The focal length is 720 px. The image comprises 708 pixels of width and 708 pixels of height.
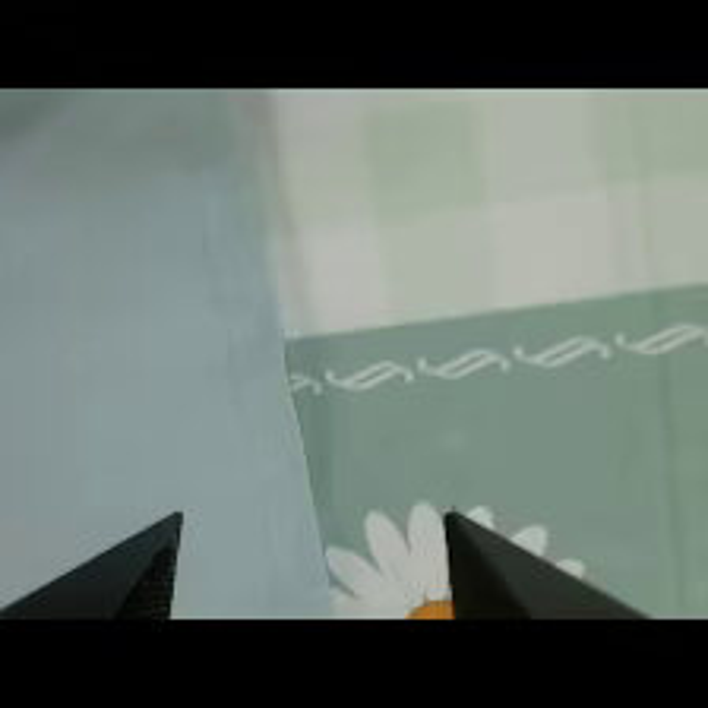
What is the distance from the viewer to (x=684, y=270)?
0.261 metres

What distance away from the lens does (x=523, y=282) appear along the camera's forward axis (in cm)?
26.9

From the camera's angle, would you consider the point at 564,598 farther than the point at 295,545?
No

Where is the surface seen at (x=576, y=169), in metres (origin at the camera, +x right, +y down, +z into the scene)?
(0.097, -0.081, 0.262)

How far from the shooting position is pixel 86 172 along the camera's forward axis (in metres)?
0.287

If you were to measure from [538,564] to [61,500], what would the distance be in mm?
216

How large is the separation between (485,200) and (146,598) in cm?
18.7

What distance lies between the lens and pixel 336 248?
277 millimetres

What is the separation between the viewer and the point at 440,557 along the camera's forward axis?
286mm

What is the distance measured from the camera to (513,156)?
265 millimetres

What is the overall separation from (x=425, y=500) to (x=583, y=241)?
0.372 feet

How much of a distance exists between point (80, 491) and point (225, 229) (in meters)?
0.126

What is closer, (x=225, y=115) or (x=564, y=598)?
(x=564, y=598)

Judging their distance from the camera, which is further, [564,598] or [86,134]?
[86,134]

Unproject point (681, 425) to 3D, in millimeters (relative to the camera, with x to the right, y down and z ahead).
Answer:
(137, 11, 266)

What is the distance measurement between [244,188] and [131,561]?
167 millimetres

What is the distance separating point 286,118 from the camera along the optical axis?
274 mm

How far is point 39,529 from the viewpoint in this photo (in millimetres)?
312

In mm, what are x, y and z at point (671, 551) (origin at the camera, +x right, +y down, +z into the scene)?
(136, 59, 272)

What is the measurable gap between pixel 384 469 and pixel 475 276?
82 millimetres

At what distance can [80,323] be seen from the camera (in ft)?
0.970
